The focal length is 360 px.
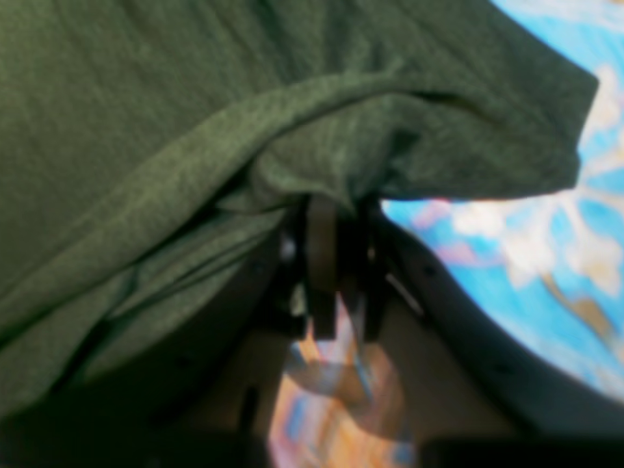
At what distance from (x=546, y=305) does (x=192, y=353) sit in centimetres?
9.5

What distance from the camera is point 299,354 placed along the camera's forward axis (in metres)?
0.133

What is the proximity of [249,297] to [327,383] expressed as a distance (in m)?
0.071

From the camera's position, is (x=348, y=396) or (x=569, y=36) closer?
(x=569, y=36)

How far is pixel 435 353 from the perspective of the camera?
0.064m

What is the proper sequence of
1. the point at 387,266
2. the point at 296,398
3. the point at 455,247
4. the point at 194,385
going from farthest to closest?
1. the point at 296,398
2. the point at 455,247
3. the point at 387,266
4. the point at 194,385

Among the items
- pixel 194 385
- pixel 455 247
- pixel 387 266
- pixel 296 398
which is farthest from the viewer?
pixel 296 398

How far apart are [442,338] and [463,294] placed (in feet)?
0.048

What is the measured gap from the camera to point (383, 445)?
0.123 meters

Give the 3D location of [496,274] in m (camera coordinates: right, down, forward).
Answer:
(0.056, 0.012, 0.103)

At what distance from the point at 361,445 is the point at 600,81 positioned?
0.451 feet

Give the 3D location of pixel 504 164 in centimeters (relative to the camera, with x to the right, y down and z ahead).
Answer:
(5.2, -1.9, 9.2)

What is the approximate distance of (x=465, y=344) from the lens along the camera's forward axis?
0.195ft

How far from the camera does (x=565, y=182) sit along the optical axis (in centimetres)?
9.3

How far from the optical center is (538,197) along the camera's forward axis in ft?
0.316

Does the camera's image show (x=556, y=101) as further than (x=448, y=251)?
No

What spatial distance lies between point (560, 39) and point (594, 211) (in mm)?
49

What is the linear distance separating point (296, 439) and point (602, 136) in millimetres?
144

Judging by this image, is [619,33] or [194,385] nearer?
[194,385]

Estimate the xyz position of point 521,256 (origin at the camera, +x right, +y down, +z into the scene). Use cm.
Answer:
(6.2, 0.7, 10.0)

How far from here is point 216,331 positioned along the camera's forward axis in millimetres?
66

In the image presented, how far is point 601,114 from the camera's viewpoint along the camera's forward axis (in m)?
0.091

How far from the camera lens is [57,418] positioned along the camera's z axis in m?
0.048
